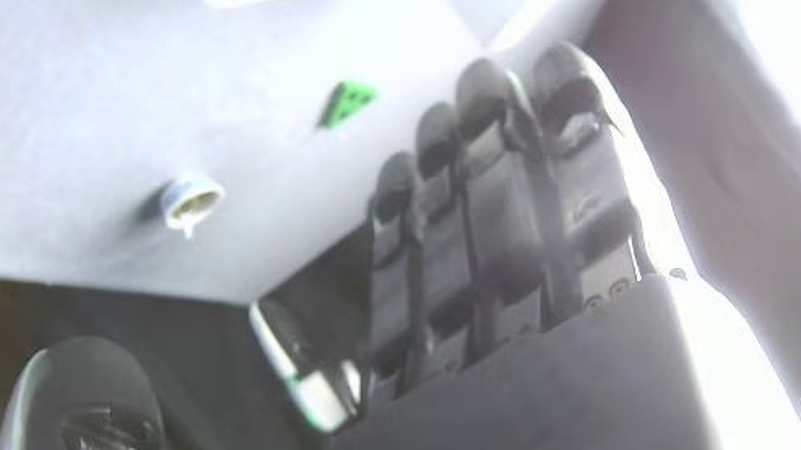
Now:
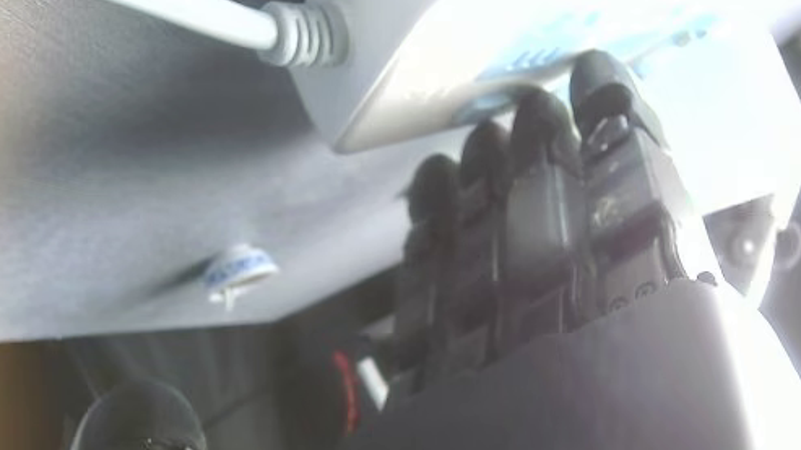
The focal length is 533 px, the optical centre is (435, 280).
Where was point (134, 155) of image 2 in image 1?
[75, 44]
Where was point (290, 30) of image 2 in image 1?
out of view
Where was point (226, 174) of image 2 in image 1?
[151, 75]
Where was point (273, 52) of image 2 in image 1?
out of view
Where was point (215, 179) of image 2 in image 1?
[143, 80]
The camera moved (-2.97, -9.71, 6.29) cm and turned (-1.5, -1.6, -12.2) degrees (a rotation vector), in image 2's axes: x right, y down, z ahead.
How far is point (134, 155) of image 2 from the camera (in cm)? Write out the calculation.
In image 1: (75, 44)
Lens distortion: small
Without the rotation = (75, 44) rotated by (1.5, 1.6, 12.2) degrees = (150, -38)
Disparity in y = -38 - 155 = -193 px
Pixels from centre = -38 - 280 = -318 px
Depth = (focal length * move down - pixels from centre * move ahead) / disparity = (533 * (-9.71) - (-318) * 6.29) / (-193) = (-5175.43 - (-2000.22)) / (-193) = -3175.21 / (-193) = 16.5 cm
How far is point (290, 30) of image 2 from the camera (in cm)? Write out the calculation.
In image 1: out of view, so can't triangulate
Estimated depth ≈ 10.8 cm
